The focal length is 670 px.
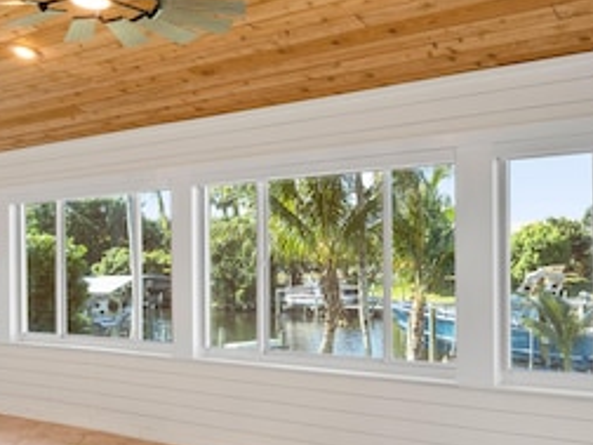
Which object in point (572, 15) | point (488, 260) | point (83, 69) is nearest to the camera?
point (572, 15)

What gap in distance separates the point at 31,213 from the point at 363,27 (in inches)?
188

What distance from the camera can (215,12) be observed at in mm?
2979

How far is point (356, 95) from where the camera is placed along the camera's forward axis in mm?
4641

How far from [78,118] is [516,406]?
425cm

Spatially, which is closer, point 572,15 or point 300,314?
point 572,15

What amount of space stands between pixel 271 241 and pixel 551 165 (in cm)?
232

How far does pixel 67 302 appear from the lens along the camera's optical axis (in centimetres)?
699

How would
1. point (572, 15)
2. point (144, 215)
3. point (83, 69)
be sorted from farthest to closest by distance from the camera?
point (144, 215)
point (83, 69)
point (572, 15)

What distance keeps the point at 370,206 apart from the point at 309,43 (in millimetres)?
1276

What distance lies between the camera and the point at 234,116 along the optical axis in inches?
212

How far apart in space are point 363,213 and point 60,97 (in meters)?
2.56

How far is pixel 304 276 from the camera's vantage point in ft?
17.1

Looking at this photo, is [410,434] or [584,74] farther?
[410,434]

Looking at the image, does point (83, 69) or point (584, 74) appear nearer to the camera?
point (584, 74)

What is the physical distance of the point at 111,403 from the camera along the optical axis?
245 inches

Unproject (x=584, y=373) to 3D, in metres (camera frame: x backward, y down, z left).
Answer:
(-3.73, 0.89, -1.71)

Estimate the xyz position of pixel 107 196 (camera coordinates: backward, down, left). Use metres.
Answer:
(-6.60, -0.22, 1.68)

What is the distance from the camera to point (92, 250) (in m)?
6.78

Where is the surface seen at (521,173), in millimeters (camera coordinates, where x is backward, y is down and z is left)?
(-4028, -305, -1407)

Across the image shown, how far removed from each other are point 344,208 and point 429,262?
0.81m

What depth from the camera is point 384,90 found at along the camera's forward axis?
14.8 feet

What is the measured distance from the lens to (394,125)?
4.48 m
